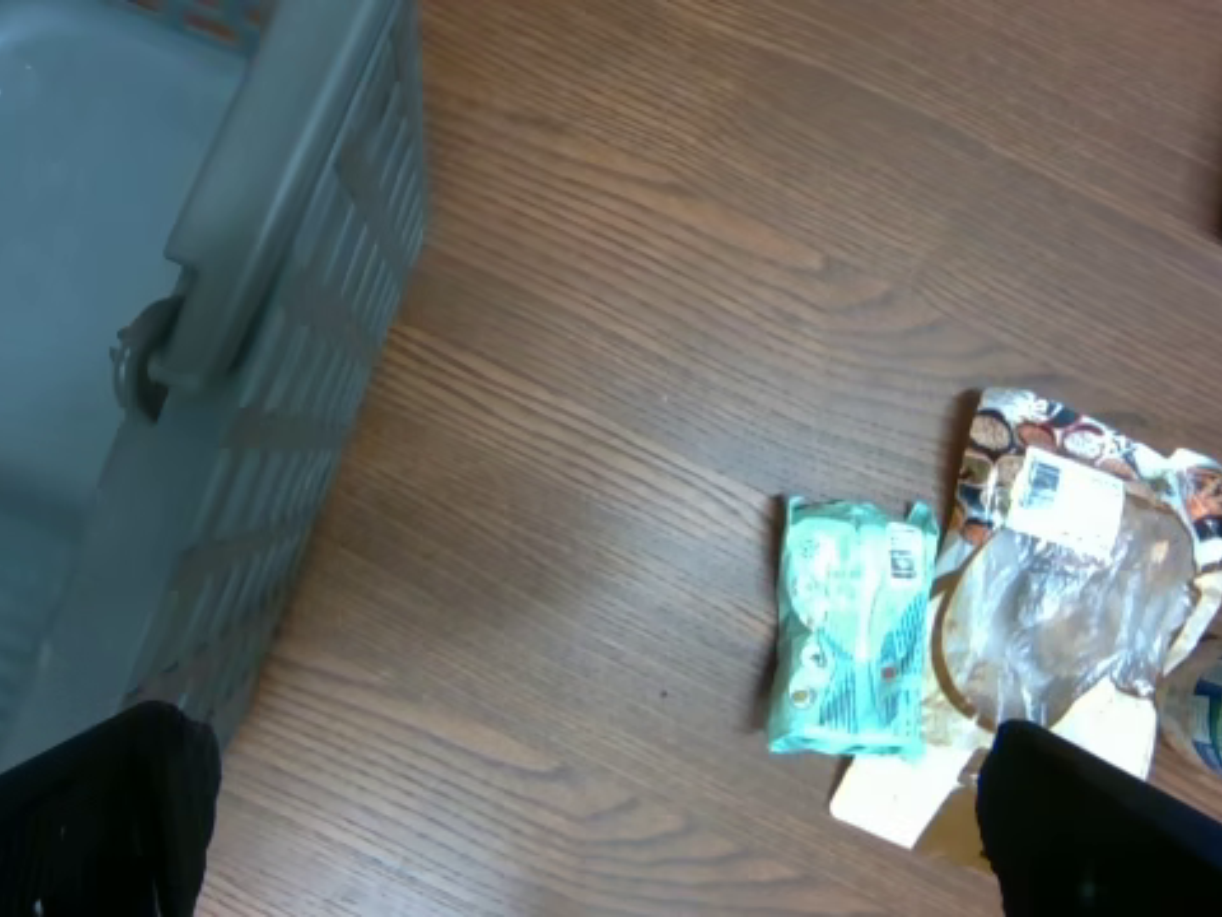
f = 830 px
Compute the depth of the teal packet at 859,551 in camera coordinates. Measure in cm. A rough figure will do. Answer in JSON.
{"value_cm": 39}
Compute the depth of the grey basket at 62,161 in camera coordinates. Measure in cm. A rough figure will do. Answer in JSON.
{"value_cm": 38}
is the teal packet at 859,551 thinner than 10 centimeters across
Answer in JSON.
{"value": true}
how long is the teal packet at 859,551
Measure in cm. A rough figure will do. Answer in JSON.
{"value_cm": 12}
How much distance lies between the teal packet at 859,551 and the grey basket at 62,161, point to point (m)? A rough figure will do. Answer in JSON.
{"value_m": 0.41}
